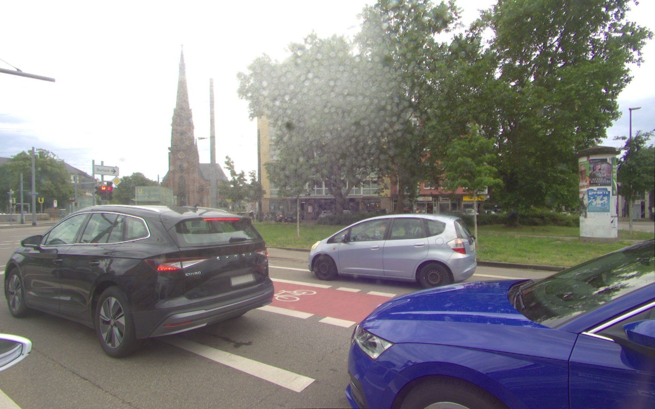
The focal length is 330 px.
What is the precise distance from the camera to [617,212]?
1479 cm

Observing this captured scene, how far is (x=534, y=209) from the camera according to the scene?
27.0 meters

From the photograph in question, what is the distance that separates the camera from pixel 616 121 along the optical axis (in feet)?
75.3

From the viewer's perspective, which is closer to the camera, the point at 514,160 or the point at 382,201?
the point at 514,160

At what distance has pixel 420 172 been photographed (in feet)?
109

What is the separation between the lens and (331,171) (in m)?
32.5

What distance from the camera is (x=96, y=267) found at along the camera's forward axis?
3671 mm

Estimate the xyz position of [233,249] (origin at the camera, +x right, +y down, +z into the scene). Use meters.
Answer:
(-1.07, 0.42, 3.76)

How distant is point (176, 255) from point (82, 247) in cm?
161

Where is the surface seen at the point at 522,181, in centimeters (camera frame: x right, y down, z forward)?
(1392, -202, 2397)

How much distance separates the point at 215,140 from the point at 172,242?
2113 cm

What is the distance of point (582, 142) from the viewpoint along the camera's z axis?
22676mm

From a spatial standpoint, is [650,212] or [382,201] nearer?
[382,201]

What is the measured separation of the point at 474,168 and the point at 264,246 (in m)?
11.8

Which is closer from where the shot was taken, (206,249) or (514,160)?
(206,249)

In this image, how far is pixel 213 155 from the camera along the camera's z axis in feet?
75.2

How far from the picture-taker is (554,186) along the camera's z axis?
22.5 metres

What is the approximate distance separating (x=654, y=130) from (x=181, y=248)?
25595mm

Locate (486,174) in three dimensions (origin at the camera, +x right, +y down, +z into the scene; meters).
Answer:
(6.25, -1.37, 13.22)

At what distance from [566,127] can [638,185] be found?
5859mm

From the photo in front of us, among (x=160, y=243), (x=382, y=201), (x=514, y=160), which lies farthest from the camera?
(x=382, y=201)

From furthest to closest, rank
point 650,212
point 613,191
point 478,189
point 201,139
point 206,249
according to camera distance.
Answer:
point 650,212 > point 201,139 > point 613,191 > point 478,189 > point 206,249

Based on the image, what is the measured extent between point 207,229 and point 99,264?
1.18 m
